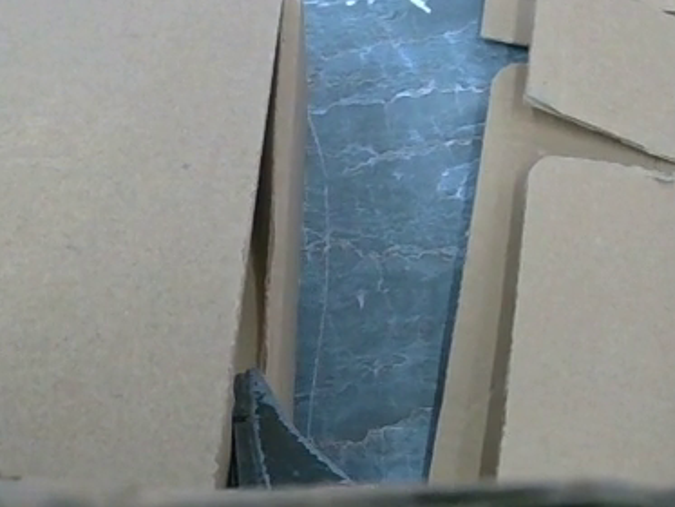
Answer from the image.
- Say how far the surface at (614, 426) is from the surface at (547, 167). Answer in a sentence.
- A straight line from the surface at (614, 426) to the surface at (547, 167) would be 7.6 centimetres long.
- how far away is the surface at (355, 368) from the camera in this shot
Answer in a sentence.
- Looking through the camera, the surface at (355, 368) is about 23.9 centimetres away.
- If I'm looking through this camera, how far away is the surface at (335, 415)? Answer in a sentence.
- The camera sees the surface at (335, 415) at a depth of 23.4 centimetres.
- Can you tell how far the surface at (498, 167) is from the camera? Answer in a sentence.
- The camera sees the surface at (498, 167) at a depth of 25.0 centimetres.
- The surface at (614, 426) is how far from the camera? Answer in a sentence.
- Relative to the camera, the surface at (614, 426) sits at a depth of 22.2 centimetres.
- What depth would a depth sensor at the camera report for the surface at (482, 361)? Answer in a sentence.
- Seen from the camera, the surface at (482, 361) lies at a depth of 23.0 centimetres.
- Camera distance of the surface at (547, 167)? Answer in a sentence.
- The surface at (547, 167) has a depth from the camera of 24.0 centimetres.
